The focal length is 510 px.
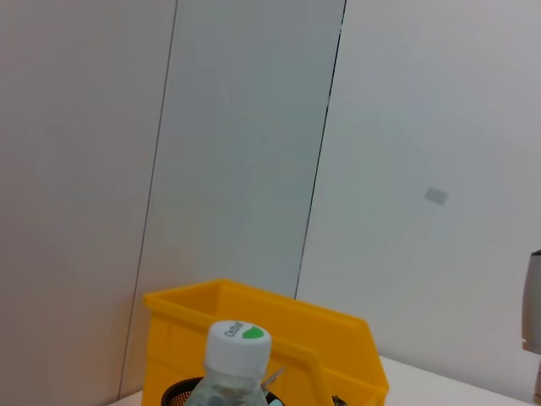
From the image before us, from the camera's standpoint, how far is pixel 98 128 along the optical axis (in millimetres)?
454

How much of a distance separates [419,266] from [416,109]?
250 mm

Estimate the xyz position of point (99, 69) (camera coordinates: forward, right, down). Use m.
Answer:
(0.443, -0.141, -0.116)

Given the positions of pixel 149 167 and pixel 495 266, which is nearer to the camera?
pixel 149 167

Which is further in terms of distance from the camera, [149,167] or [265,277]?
[265,277]

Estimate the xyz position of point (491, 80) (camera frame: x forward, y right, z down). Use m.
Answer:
(0.778, 0.339, -0.187)

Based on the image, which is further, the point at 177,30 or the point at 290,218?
the point at 290,218

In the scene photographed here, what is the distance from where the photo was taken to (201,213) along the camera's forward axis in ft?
2.015

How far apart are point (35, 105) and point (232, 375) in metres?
0.269

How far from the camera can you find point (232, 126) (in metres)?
0.638

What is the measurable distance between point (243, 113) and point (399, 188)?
1.049 ft

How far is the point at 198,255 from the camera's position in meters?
0.623

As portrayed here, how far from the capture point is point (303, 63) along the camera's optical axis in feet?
2.549

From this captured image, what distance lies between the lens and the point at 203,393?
10.07 inches

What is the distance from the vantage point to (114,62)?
17.97 inches

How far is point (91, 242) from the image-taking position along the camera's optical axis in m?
0.472

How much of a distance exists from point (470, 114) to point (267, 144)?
32.1 centimetres

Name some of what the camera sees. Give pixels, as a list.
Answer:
- yellow bin (287, 334)
